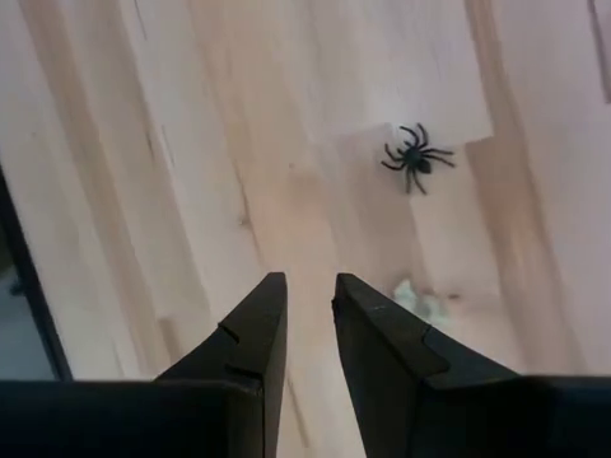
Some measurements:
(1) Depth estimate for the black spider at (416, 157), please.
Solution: Roughly 20.6 cm.
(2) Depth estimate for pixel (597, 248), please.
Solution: Roughly 19.2 cm.
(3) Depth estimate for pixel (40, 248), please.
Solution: Roughly 29.3 cm.
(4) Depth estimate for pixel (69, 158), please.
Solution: Roughly 27.0 cm.
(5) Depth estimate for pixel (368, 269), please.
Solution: Roughly 22.5 cm.
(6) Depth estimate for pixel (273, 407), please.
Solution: Roughly 7.4 cm.
